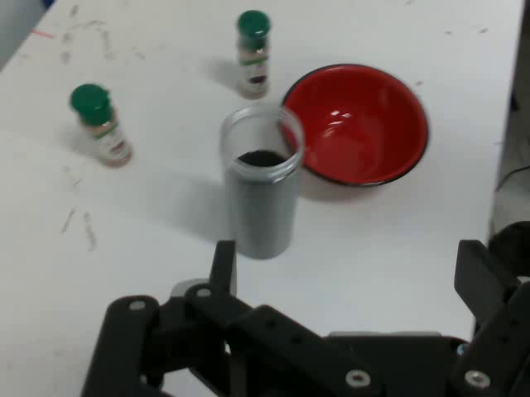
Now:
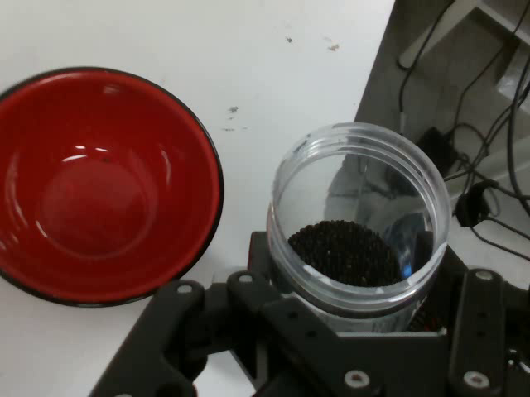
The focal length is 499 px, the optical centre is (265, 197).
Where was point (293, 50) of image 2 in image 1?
[452, 39]
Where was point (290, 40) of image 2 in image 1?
[449, 33]
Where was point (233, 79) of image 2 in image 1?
[414, 65]
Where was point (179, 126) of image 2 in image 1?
[389, 89]
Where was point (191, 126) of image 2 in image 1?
[397, 85]
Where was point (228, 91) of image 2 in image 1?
[412, 73]
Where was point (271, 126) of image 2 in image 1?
[448, 89]
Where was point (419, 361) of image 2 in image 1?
on the gripper
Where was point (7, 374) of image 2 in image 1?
[316, 245]
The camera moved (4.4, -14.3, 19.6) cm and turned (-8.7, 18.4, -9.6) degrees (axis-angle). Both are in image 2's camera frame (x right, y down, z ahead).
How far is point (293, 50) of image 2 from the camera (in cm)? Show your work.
Same point in image 1: (452, 39)
Lens distortion: small
Corrected for the turn = (452, 39) rotated by (8.7, -18.4, 9.6) degrees = (318, -14)
Shift in y = -14 - 50 = -64 px
Pixels from centre = -14 - 197 = -211 px
Depth = (focal length * move down - pixels from centre * move ahead) / shift = (499 * (-14.3) - (-211) * 19.6) / (-64) = (-7135.7 - (-4135.6)) / (-64) = -3000.1 / (-64) = 46.9 cm
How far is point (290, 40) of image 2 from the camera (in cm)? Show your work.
Same point in image 1: (449, 33)
Lens distortion: small
Corrected for the turn = (449, 33) rotated by (8.7, -18.4, 9.6) degrees = (317, -20)
Shift in y = -20 - 40 = -60 px
Pixels from centre = -20 - 197 = -217 px
Depth = (focal length * move down - pixels from centre * move ahead) / shift = (499 * (-14.3) - (-217) * 19.6) / (-60) = (-7135.7 - (-4253.2)) / (-60) = -2882.5 / (-60) = 48.0 cm
